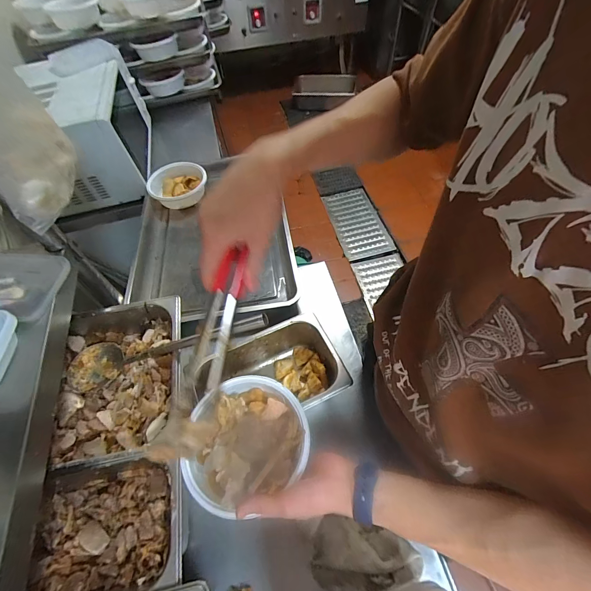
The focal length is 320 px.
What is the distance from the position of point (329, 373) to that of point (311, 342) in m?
0.072

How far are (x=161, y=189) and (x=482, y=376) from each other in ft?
3.241

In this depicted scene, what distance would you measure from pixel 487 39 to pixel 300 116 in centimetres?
235.1

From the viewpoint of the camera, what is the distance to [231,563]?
0.487 metres

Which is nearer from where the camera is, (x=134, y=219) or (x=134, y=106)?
(x=134, y=219)

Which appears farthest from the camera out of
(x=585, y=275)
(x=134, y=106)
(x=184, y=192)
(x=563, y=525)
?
(x=134, y=106)

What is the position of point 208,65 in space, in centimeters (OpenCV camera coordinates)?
(-35.3, -92.8, 127.8)

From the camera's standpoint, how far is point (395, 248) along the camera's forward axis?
180.8 centimetres

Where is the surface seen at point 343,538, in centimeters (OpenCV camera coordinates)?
(6.9, 34.8, 45.4)

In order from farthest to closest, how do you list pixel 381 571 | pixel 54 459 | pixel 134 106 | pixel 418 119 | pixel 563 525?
pixel 134 106 → pixel 54 459 → pixel 381 571 → pixel 418 119 → pixel 563 525

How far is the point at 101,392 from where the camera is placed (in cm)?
56.4

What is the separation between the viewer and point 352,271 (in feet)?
5.701

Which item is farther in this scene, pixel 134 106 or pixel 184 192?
pixel 134 106

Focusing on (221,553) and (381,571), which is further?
(221,553)

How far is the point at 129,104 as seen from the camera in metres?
1.170

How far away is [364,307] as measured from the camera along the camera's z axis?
1.599m

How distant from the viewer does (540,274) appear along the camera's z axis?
21.0 cm

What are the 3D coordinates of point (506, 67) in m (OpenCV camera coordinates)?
(0.144, -0.155, 0.216)

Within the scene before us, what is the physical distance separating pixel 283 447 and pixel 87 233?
967 millimetres

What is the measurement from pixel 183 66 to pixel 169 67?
0.050m

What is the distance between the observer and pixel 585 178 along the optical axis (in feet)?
0.582

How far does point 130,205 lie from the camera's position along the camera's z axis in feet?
3.229

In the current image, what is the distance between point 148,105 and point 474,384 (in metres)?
1.419
